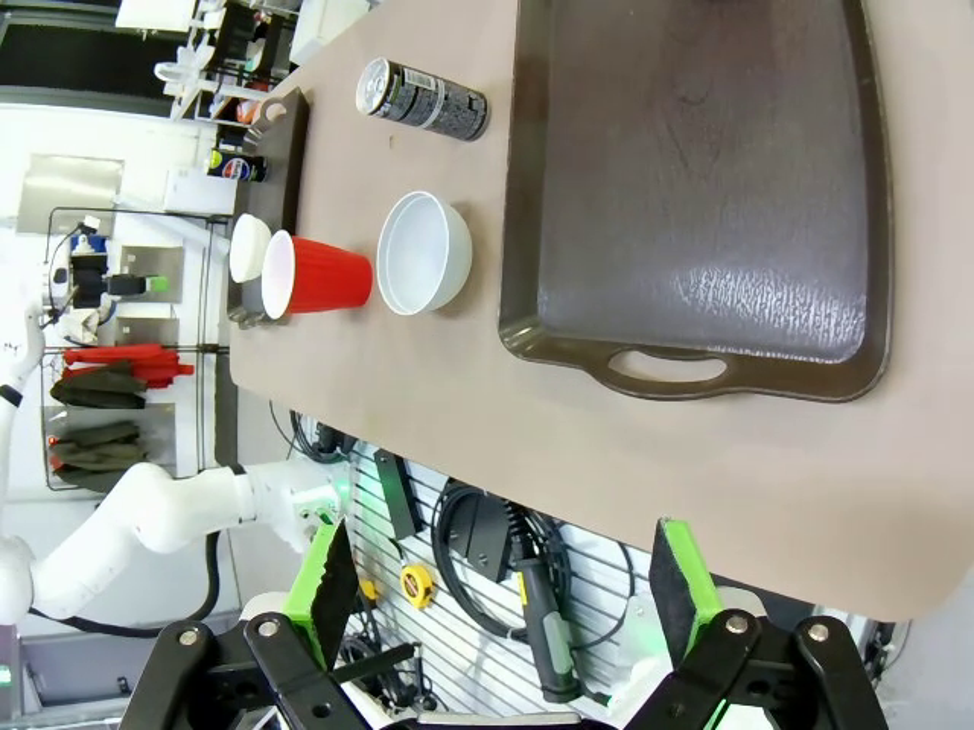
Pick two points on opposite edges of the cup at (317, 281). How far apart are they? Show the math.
Physical size ≈ 7.6 cm
Edge pixels: (317, 242), (317, 311)
Size in pixels = 311 − 242 = 69 px
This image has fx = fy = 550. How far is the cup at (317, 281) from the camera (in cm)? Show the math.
Distance from the camera = focal length × physical size ÷ size in pixels = 550 × 7.6 ÷ 69 = 60.6 cm
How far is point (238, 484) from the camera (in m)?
0.896
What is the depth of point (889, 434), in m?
0.246
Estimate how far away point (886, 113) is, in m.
0.231
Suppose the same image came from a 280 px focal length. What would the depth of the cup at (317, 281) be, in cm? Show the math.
Distance from the camera = focal length × physical size ÷ size in pixels = 280 × 7.6 ÷ 69 = 30.8 cm
